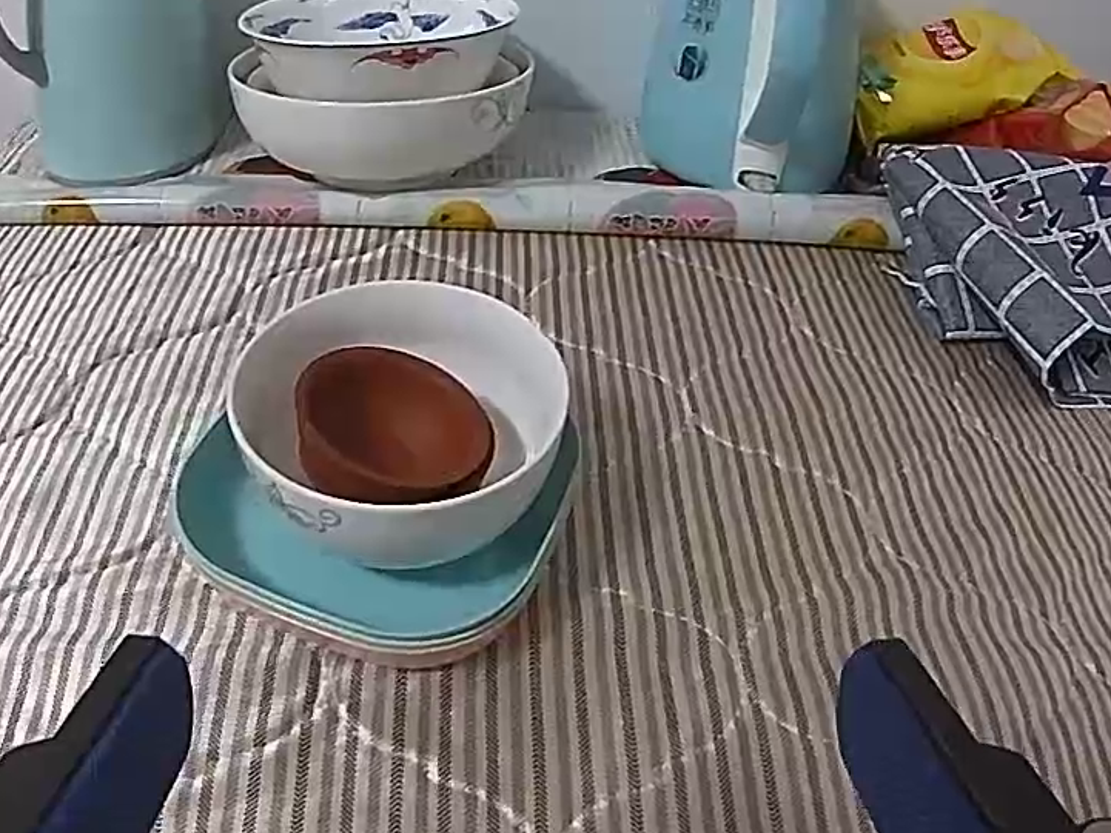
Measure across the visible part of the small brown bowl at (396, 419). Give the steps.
Actual size: about 7.4 cm
Edge pixels: (295, 421), (495, 430)
Apparent size = sqrt((495 - 295)^2 + (430 - 421)^2) = 200 px
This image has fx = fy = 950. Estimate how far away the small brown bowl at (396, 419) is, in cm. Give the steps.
Depth = focal length * actual size / apparent size = 950 * 7.4 / 200 = 35.1 cm
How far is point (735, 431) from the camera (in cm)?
43.6
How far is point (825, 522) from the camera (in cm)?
39.7
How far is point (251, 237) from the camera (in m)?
0.541
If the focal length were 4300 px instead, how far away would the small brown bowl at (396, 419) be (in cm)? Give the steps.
Depth = focal length * actual size / apparent size = 4300 * 7.4 / 200 = 159.1 cm
